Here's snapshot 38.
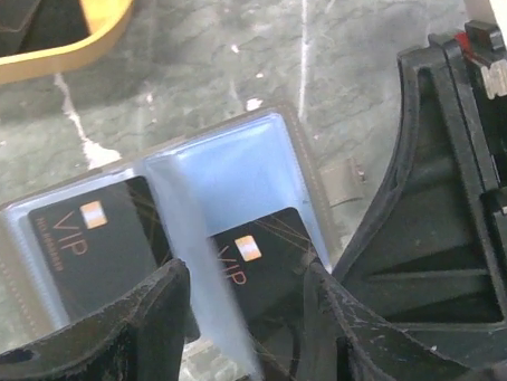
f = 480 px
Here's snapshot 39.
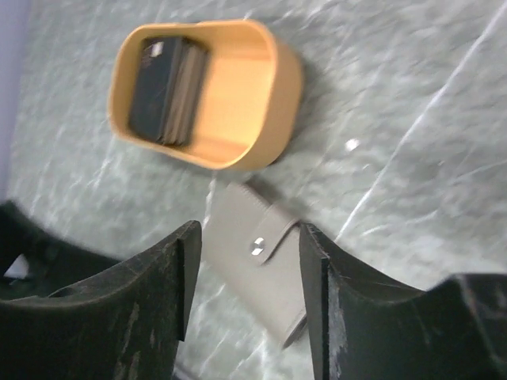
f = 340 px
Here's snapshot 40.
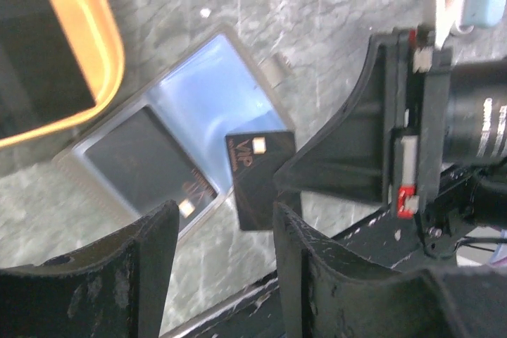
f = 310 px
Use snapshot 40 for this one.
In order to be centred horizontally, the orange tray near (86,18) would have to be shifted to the right.
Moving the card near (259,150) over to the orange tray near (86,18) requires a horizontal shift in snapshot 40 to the left.
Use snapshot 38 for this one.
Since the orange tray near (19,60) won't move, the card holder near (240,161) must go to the left in the image to meet it.
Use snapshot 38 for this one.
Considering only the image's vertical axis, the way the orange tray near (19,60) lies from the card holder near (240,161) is up.
